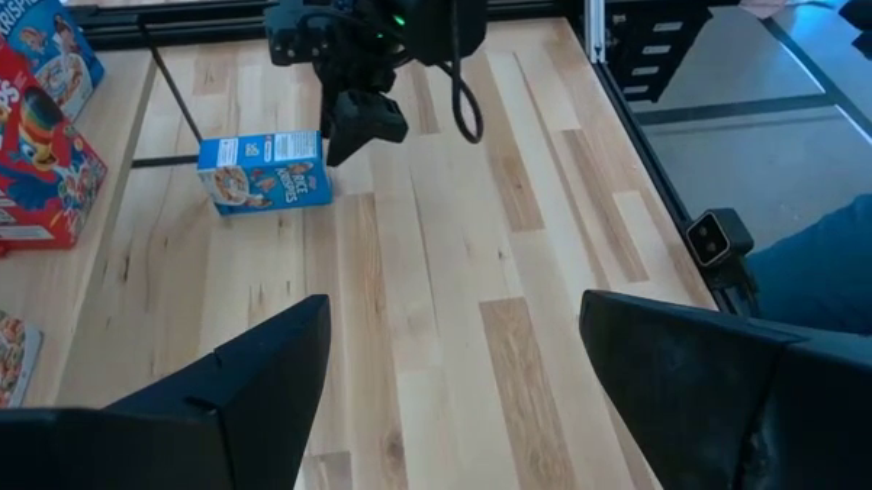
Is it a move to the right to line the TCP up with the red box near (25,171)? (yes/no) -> No
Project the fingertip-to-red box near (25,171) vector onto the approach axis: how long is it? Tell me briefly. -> It's 16.9 centimetres.
